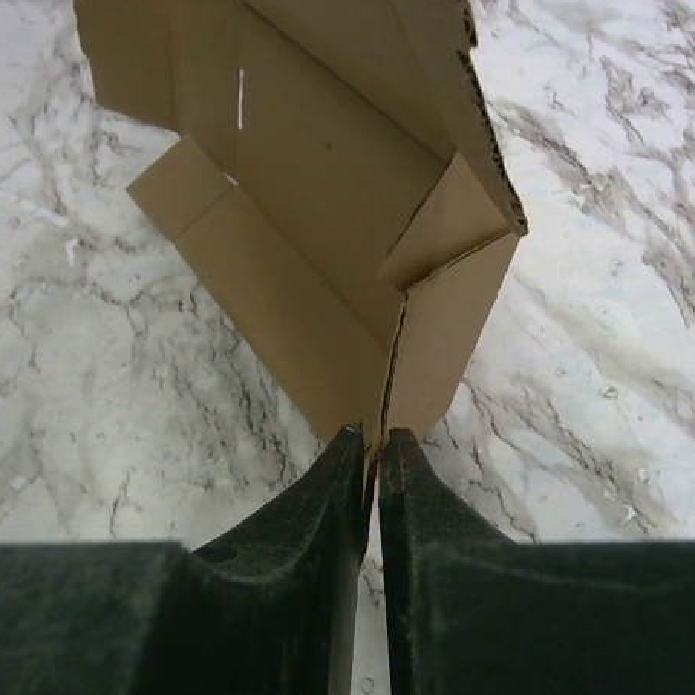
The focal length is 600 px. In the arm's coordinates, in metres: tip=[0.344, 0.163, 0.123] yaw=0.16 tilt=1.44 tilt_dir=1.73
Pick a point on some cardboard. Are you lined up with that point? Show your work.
Cardboard: at (331, 192)
Spot straight below the gripper: (366, 554)
Error right in the picture ~ -0.018 m
Error up in the picture ~ 0.126 m
Picture right, in the arm's axes = (cos(yaw), sin(yaw)) = (cos(0.16), sin(0.16)) = (0.987, 0.159)
Picture up, in the arm's axes = (-sin(yaw), cos(yaw)) = (-0.159, 0.987)
Move = error right * picture right + error up * picture up = -0.018 * (0.987, 0.159) + 0.126 * (-0.159, 0.987) = (-0.038, 0.121) m
New position = tip + move = (0.344, 0.163) + (-0.038, 0.121) = (0.306, 0.284) m
Length of the move = sqrt((-0.038)**2 + 0.121**2) = 0.127 m
Lined up (within 0.02 m)? 0.127 >= 0.02, so no
